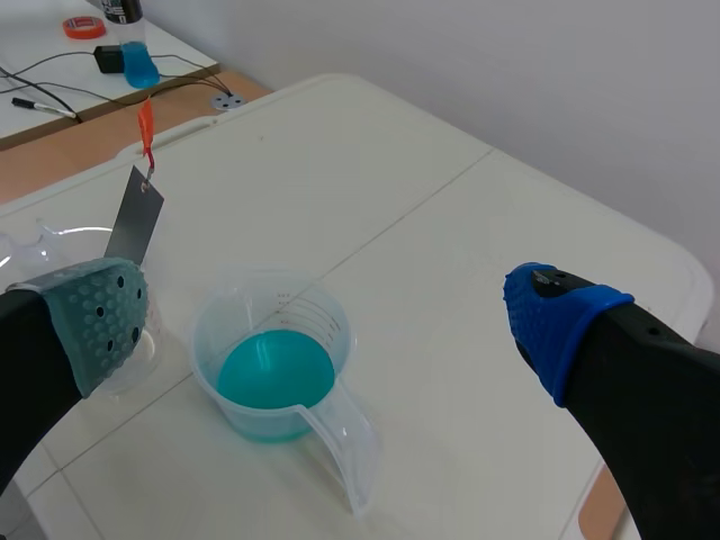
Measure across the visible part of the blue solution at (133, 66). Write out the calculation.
Real size ≈ 6.3 cm
Opposite edges: (124, 71), (150, 58)
Size in pixels = √((150 - 124)² + (71 - 58)²) = 29 px
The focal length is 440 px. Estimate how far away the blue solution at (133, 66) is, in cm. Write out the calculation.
Depth = focal length · real size / size in pixels = 440 · 6.3 / 29 = 95.6 cm
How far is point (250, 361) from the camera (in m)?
0.310
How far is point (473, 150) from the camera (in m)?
0.540
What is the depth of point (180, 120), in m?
0.898
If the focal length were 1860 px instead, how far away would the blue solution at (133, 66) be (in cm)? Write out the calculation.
Depth = focal length · real size / size in pixels = 1860 · 6.3 / 29 = 404.1 cm
